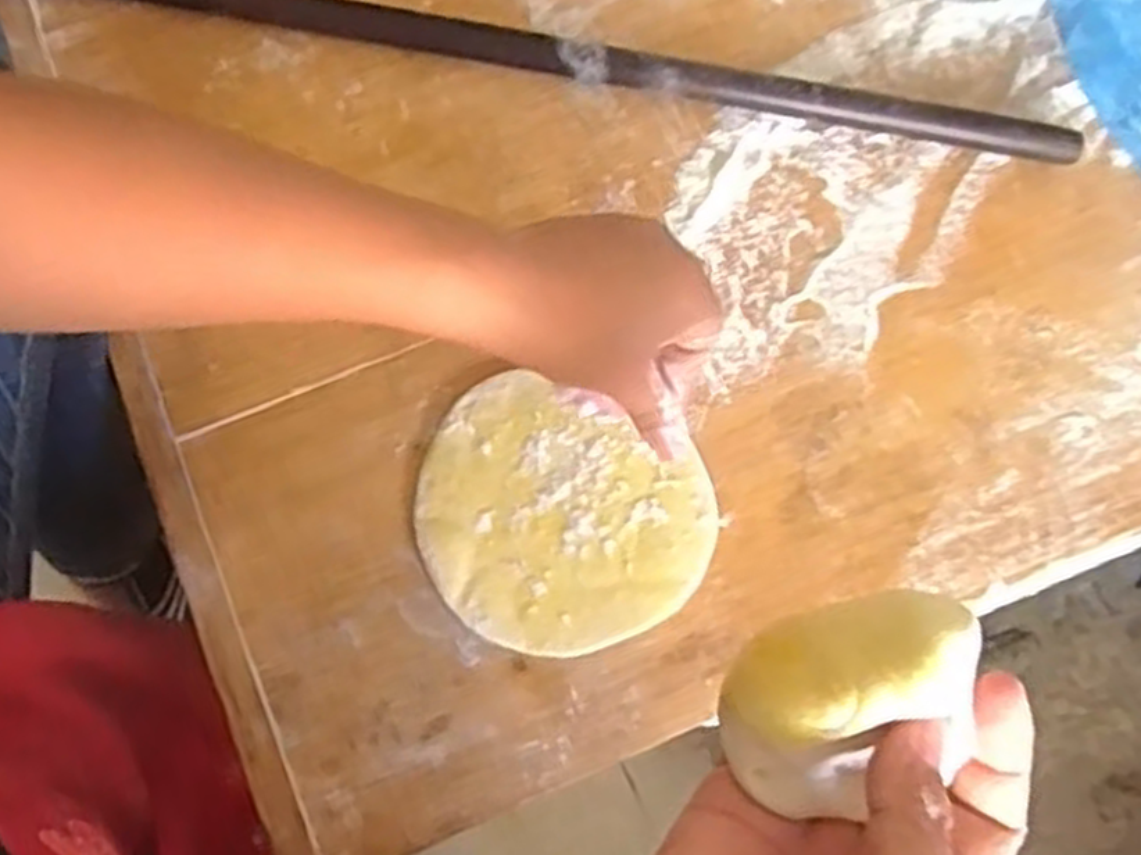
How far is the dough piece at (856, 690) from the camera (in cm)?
31.0
